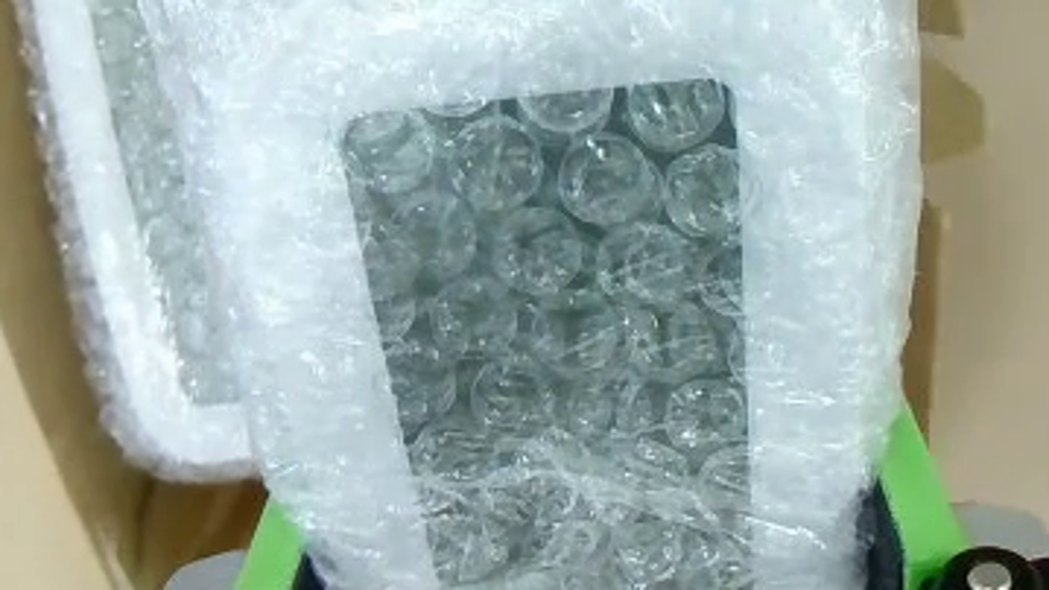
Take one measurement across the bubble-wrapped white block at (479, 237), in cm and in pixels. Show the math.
Actual span ~ 7.5 cm
Endpoints: (216, 242), (911, 231)
Span in pixels = sqrt((911 - 216)**2 + (242 - 231)**2) = 695 px
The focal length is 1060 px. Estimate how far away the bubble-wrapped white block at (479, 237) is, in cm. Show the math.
Depth = focal length * actual span / span in pixels = 1060 * 7.5 / 695 = 11.4 cm
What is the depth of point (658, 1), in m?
0.100
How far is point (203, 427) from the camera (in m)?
0.213
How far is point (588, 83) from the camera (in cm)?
10.2
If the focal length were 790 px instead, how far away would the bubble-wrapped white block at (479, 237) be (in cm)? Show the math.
Depth = focal length * actual span / span in pixels = 790 * 7.5 / 695 = 8.5 cm
